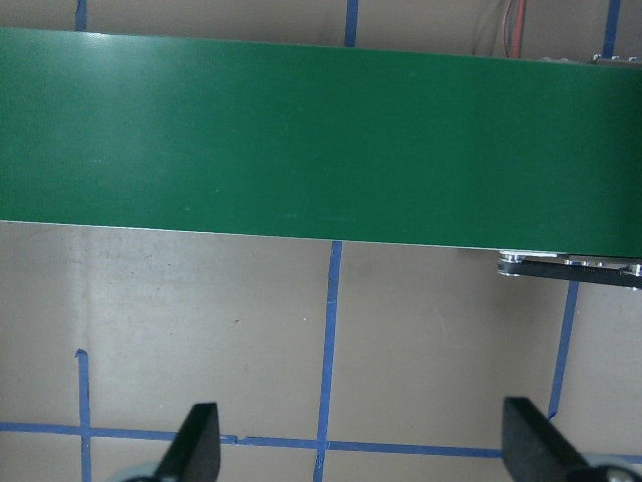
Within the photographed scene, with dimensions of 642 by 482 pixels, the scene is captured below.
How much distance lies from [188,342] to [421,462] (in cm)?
27.4

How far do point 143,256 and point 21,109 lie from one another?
0.525ft

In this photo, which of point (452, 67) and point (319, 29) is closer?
point (452, 67)

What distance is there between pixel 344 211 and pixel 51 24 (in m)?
0.313

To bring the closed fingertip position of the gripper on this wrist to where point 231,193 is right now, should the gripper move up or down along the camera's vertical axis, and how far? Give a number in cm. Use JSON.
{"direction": "up", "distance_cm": 9.5}

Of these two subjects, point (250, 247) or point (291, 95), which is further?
point (250, 247)

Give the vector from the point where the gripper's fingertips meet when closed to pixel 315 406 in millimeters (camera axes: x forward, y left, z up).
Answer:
(320, 20, -112)

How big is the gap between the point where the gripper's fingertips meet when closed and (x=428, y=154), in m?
0.252

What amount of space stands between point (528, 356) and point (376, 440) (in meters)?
0.178

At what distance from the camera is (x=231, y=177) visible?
368mm

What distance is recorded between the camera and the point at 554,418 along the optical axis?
486 millimetres

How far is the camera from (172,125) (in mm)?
363

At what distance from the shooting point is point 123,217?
371 mm

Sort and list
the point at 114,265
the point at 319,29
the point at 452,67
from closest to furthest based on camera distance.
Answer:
the point at 452,67 < the point at 319,29 < the point at 114,265

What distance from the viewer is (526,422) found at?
5.01 inches

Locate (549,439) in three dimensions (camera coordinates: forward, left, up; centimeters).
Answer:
(11.7, -5.7, -5.0)

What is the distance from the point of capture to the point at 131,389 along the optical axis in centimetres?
47.5

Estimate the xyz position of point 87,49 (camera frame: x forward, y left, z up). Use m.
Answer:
(0.355, 0.179, 0.146)

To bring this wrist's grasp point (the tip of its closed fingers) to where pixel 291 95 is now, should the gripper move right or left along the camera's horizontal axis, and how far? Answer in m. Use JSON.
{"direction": "left", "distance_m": 0.036}

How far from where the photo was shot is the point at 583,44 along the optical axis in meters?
0.423

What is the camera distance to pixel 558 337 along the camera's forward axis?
0.471 meters

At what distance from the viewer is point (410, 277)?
0.458 m

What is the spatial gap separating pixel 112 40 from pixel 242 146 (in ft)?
0.409

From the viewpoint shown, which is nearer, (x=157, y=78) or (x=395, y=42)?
(x=157, y=78)

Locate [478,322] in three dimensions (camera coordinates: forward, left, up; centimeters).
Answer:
(46.7, -15.6, -8.2)

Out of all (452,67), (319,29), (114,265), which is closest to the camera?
(452,67)

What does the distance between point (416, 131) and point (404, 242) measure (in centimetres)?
8.8
